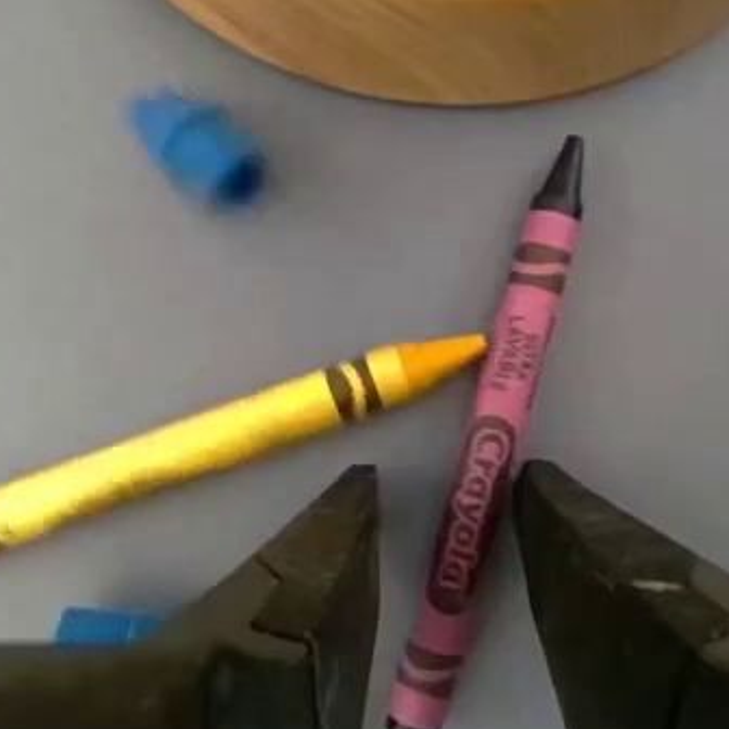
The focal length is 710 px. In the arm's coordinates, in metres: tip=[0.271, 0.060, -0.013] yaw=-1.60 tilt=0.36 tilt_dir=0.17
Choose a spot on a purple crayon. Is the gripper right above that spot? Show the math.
Purple crayon: pixel (487, 430)
Spot straight below the gripper: (457, 504)
Offset right in the image ≈ 0.005 m
Offset up in the image ≈ 0.012 m
Image right, in the arm's axes = (cos(yaw), sin(yaw)) = (cos(-1.60), sin(-1.60)) = (-0.029, -1.000)
Image up, in the arm's axes = (-sin(yaw), cos(yaw)) = (1.000, -0.029)
Move = offset right × image right + offset up × image up = 0.005 × (-0.029, -1.000) + 0.012 × (1.000, -0.029) = (0.012, -0.005) m
Goal = tip + move = (0.271, 0.060) + (0.012, -0.005) = (0.283, 0.055) m
Distance to move = √(0.012² + (-0.005)²) = 0.013 m
Lined up (within 0.02 m)? 0.013 < 0.02, so yes
